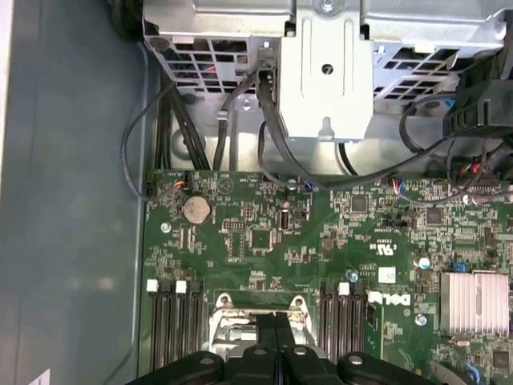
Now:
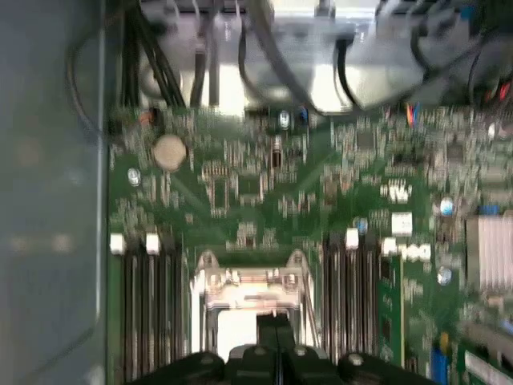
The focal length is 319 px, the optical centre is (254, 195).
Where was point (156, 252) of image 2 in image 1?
[183, 293]
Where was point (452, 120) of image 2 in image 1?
[432, 190]
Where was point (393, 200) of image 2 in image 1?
[381, 255]
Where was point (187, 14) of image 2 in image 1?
[214, 92]
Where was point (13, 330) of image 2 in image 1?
[83, 363]
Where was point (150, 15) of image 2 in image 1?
[182, 91]
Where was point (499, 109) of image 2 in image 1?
[471, 183]
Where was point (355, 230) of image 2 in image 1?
[346, 282]
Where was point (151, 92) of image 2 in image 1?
[180, 153]
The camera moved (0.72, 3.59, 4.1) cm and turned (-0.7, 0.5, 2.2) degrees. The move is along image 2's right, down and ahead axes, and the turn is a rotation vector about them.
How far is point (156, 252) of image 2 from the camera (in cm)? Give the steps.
Match in image 1: (183, 293)
Lens distortion: small
Without the rotation = (183, 293) rotated by (0.7, -0.5, -2.2) degrees = (184, 292)
Parallax in y = 292 - 252 = 40 px
Pixels from centre = 292 - 195 = 97 px
Depth = (focal length * move down - pixels from centre * move ahead) / parallax = (319 * 3.59 - 97 * 4.1) / 40 = (1145.21 - 397.7) / 40 = 747.51 / 40 = 18.7 cm
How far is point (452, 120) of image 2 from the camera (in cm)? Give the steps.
Match in image 1: (432, 190)
Lens distortion: small
Without the rotation = (432, 190) rotated by (0.7, -0.5, -2.2) degrees = (428, 179)
Parallax in y = 179 - 120 = 59 px
Pixels from centre = 179 - 195 = -16 px
Depth = (focal length * move down - pixels from centre * move ahead) / parallax = (319 * 3.59 - (-16) * 4.1) / 59 = (1145.21 - (-65.6)) / 59 = 1210.81 / 59 = 20.5 cm
